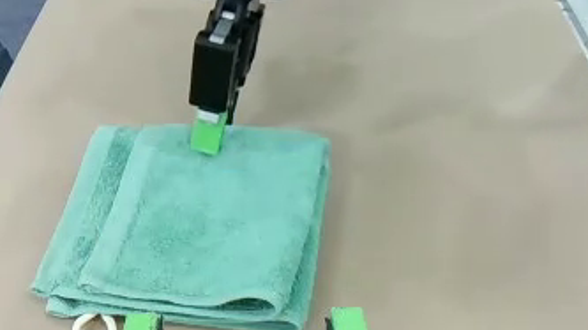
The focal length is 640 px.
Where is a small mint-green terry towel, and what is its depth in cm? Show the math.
Position in the image: (173, 232)
Edges: (63, 214), (318, 234)
Apparent span = sqrt((318 - 63)^2 + (234 - 214)^2) = 256 px
Real span: about 19.6 cm
Depth = focal length * real span / apparent span = 640 * 19.6 / 256 = 49.0 cm
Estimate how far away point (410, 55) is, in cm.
60.6
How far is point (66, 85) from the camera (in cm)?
59.8
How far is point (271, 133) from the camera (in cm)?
52.8
